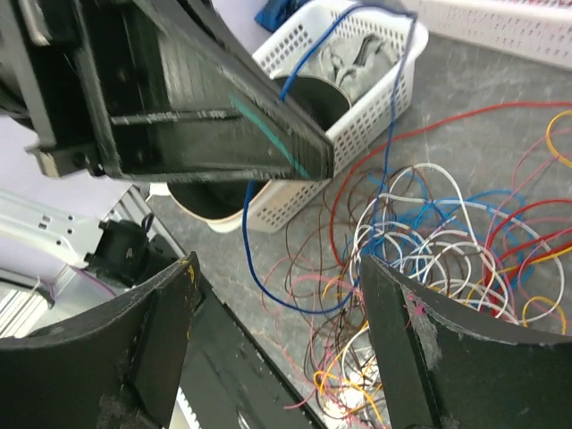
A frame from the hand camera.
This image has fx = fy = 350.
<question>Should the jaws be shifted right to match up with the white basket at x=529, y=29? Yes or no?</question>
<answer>Yes</answer>
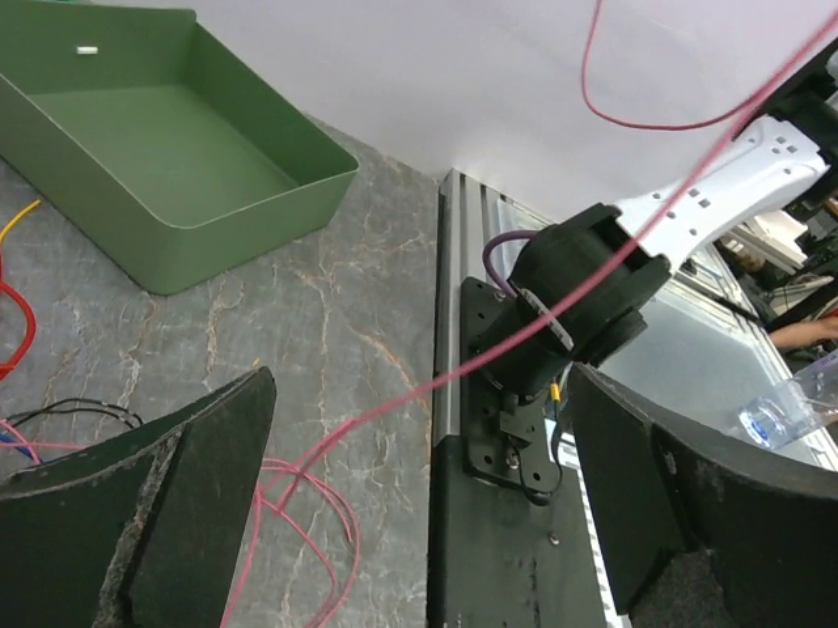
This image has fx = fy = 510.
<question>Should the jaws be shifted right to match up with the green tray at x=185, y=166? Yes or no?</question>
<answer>No</answer>
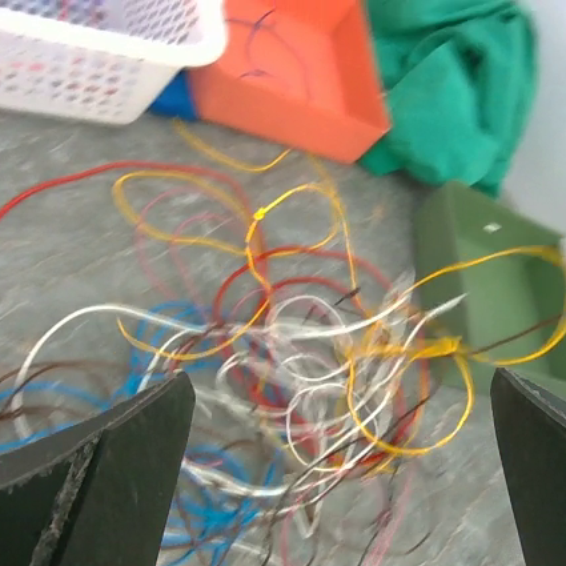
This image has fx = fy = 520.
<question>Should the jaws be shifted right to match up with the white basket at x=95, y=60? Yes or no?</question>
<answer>No</answer>
